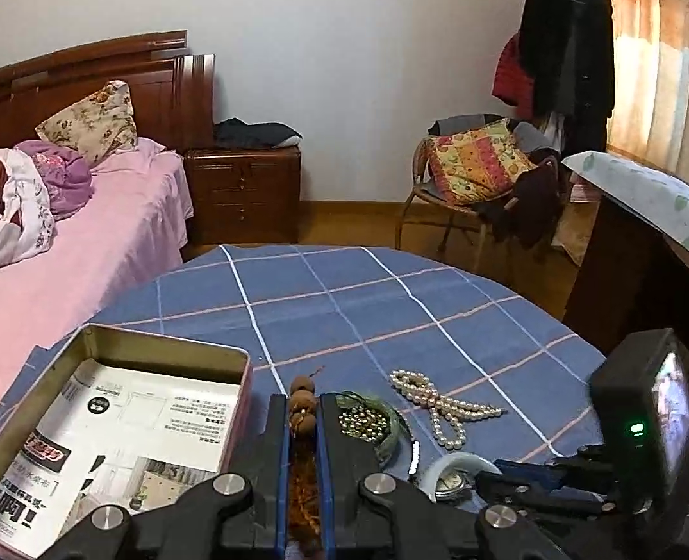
For this image, determine the depth of the point at [209, 33]. Round it. -> 167 centimeters
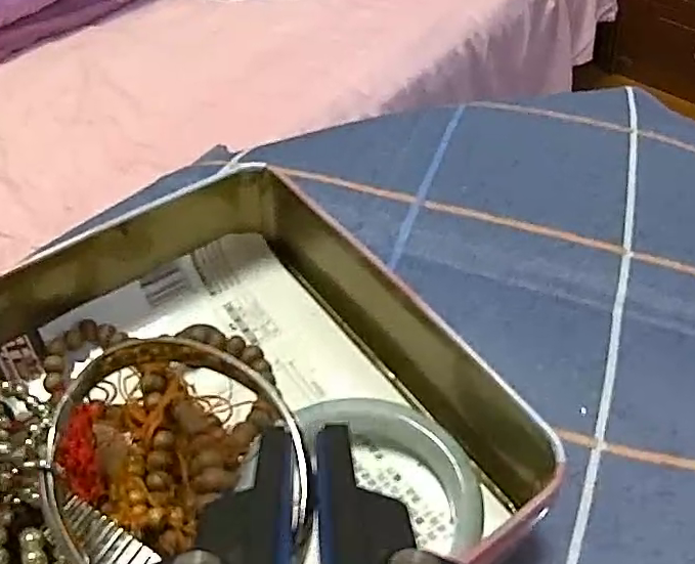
For this image, determine the depth of the point at [132, 36]. Round it. -> 77 centimeters
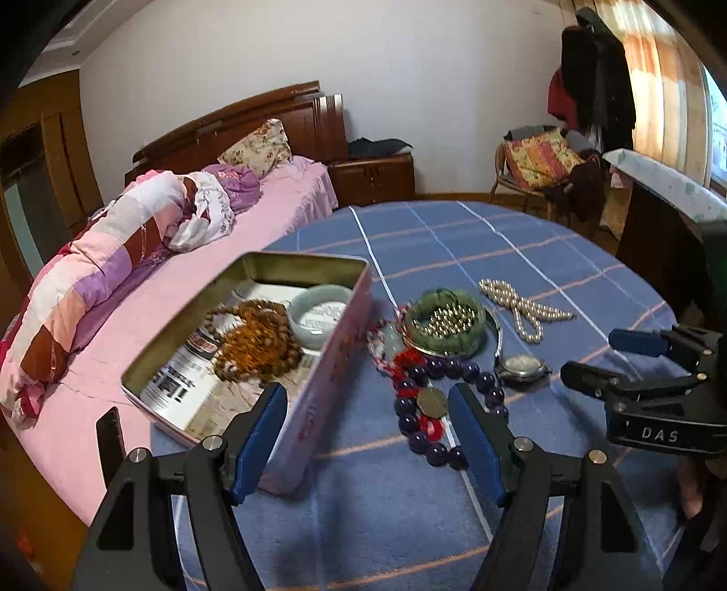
For this image, determine the depth of the point at [218, 289]. Round it. -> 26 centimeters
